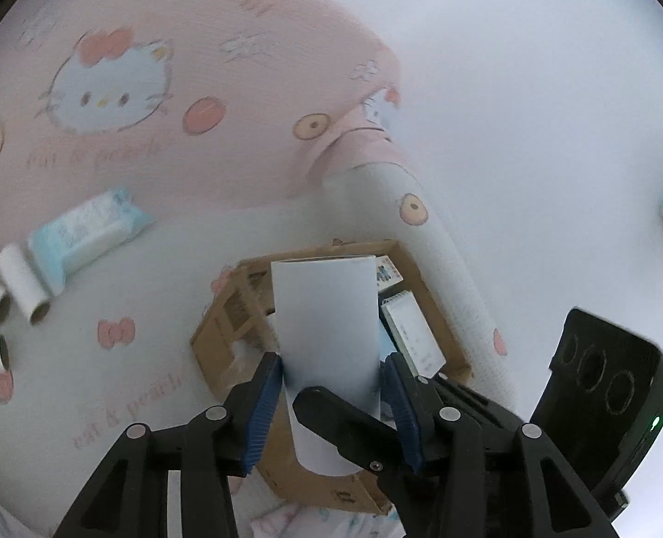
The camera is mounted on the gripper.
* **depth at the white paper roll at pixel (328, 335) (centimetres):** 10.6
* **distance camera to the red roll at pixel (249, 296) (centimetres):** Red roll not found
* **real distance the spot at pixel (424, 365) to the open cardboard box at pixel (215, 331) (centimetres):** 27.8
